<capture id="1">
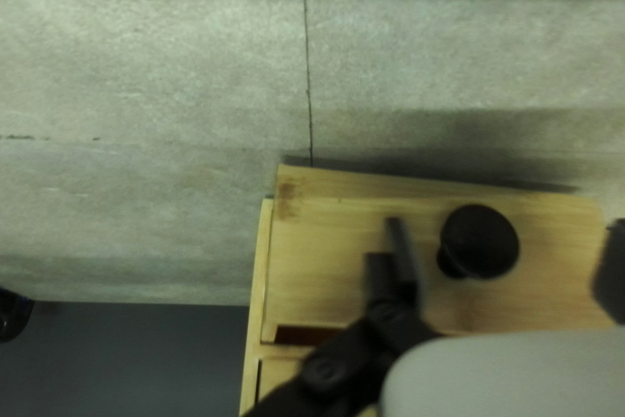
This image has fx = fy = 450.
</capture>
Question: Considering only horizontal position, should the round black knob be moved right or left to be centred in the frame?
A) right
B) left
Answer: B

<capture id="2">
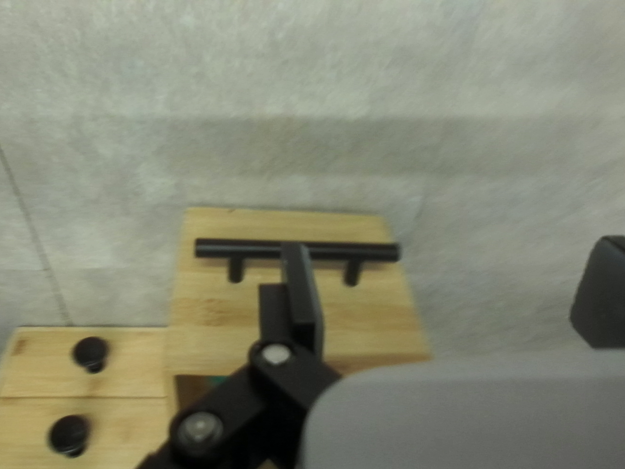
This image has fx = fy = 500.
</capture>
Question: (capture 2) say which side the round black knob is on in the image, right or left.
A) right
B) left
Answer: B

